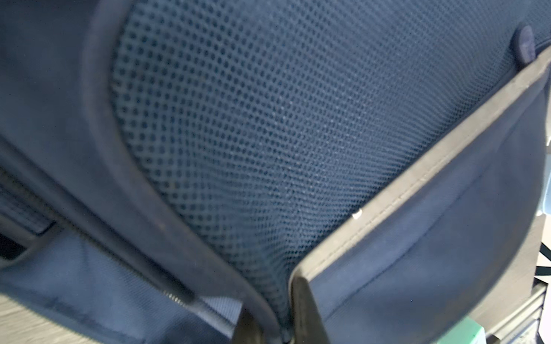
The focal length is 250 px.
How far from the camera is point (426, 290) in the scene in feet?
0.41

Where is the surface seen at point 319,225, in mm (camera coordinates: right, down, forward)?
(16, 18, 91)

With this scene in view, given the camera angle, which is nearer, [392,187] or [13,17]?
[13,17]

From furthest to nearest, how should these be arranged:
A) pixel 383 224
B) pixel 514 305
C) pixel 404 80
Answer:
pixel 514 305 > pixel 383 224 > pixel 404 80

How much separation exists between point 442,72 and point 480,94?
3.8 cm

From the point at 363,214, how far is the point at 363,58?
0.06 m

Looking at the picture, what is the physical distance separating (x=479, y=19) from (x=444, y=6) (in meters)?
0.03

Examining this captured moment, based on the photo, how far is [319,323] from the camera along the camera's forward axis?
70 millimetres

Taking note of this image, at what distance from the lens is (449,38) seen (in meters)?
0.09

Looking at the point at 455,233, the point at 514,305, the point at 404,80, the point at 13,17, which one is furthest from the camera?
the point at 514,305

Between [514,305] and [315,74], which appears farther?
[514,305]

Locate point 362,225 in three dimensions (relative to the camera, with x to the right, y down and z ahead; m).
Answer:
(0.034, 0.019, 0.100)

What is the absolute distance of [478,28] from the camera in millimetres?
101

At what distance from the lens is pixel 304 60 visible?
0.210 feet

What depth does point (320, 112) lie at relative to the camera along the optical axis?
7.3 centimetres

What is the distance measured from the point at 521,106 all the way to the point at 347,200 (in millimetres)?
127

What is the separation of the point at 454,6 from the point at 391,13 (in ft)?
0.12

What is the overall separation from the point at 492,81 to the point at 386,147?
7.6 centimetres

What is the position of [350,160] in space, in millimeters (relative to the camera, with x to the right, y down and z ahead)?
(27, -4, 88)

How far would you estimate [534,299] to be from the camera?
528 millimetres

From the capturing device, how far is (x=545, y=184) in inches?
15.33

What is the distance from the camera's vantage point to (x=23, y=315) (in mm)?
133

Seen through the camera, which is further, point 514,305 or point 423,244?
point 514,305
